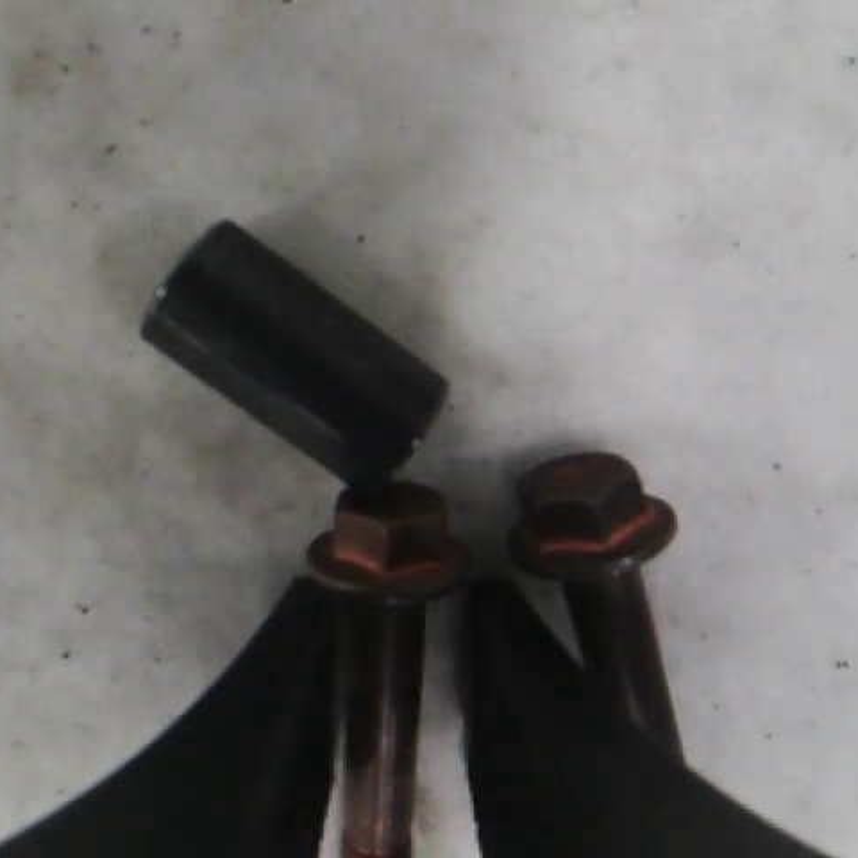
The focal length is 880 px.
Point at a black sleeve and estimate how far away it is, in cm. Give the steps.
Pixel: (297, 376)
Edges: (172, 270), (417, 443)
Size in pixels = √((417 - 172)² + (443 - 270)²) = 300 px
Physical size ≈ 3.4 cm
Distance = focal length · physical size / size in pixels = 880 · 3.4 / 300 = 10.0 cm
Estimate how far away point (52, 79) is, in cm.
11.0
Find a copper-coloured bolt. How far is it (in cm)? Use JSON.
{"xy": [386, 546], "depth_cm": 10.4}
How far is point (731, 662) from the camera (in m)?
0.12
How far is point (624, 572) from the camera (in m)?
0.11
